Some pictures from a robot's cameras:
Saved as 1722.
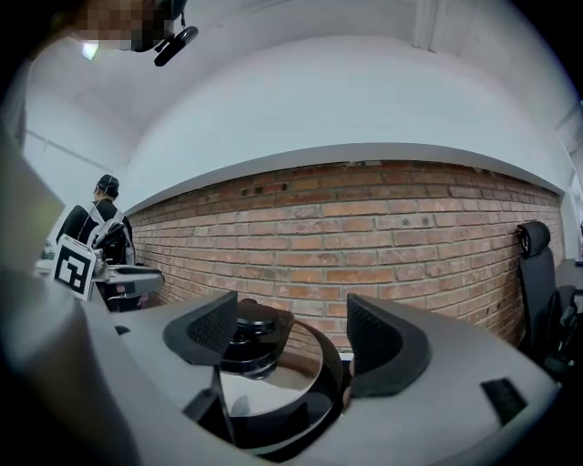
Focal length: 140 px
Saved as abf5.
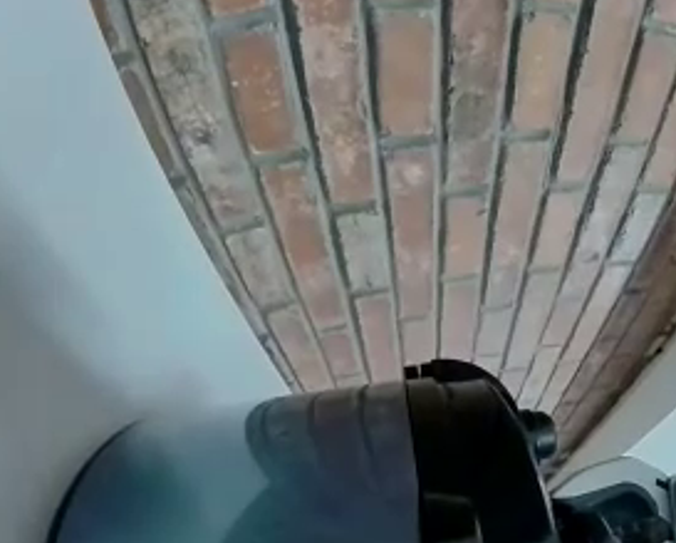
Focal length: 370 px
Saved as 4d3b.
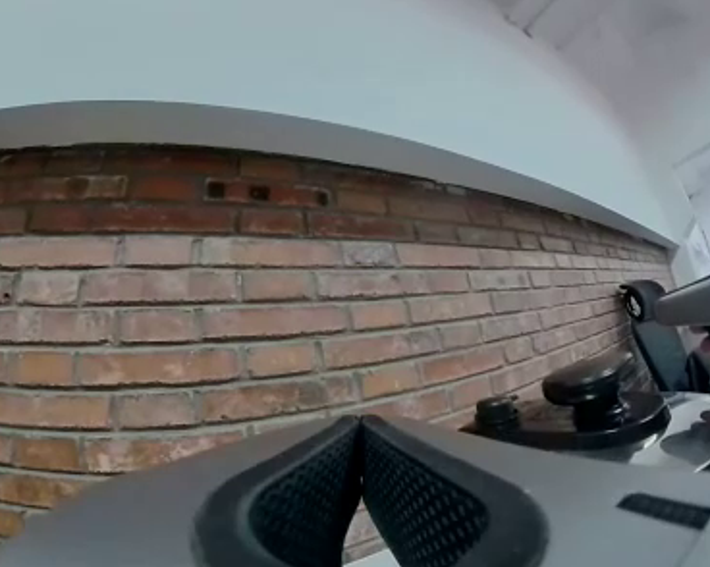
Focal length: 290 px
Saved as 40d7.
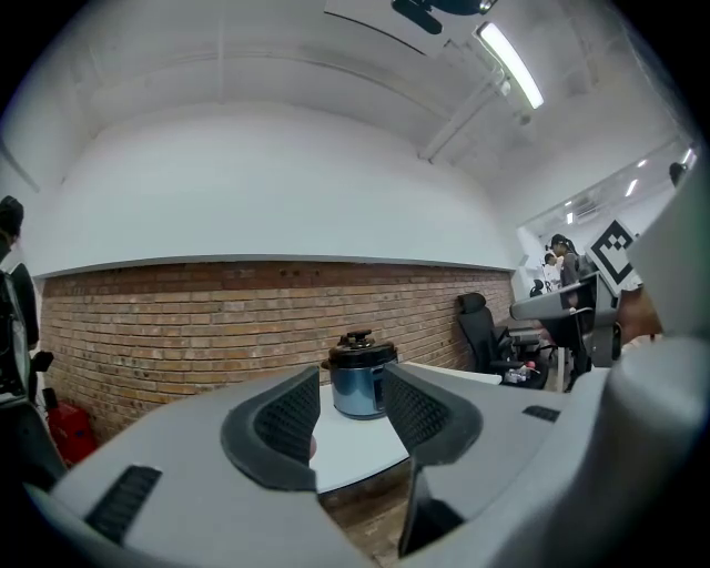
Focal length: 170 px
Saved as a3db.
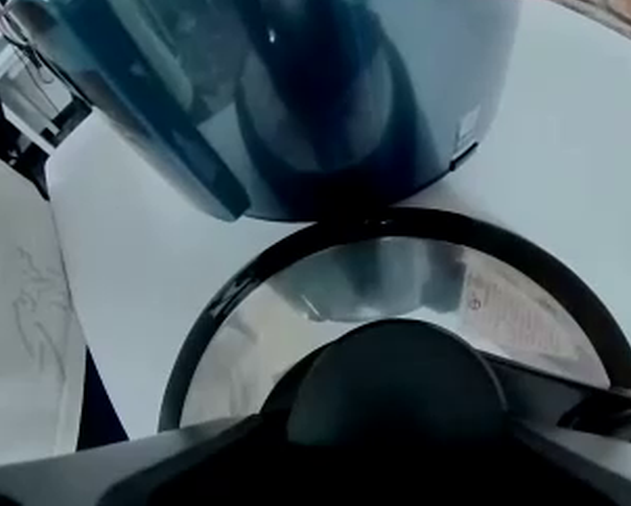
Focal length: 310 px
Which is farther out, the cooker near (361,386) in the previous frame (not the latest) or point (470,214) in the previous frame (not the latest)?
point (470,214) in the previous frame (not the latest)
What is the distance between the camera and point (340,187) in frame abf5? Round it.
0.38 m
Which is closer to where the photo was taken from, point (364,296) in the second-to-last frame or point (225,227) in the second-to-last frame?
point (225,227) in the second-to-last frame
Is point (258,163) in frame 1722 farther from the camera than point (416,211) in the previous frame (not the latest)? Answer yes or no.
no
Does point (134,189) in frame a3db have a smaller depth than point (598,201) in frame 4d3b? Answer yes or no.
yes
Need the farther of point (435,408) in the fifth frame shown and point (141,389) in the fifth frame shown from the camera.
point (141,389) in the fifth frame shown
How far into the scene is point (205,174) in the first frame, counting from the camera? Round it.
0.52 m
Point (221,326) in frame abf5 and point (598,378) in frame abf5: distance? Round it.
0.70 m
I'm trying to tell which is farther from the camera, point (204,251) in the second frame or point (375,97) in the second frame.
point (204,251) in the second frame
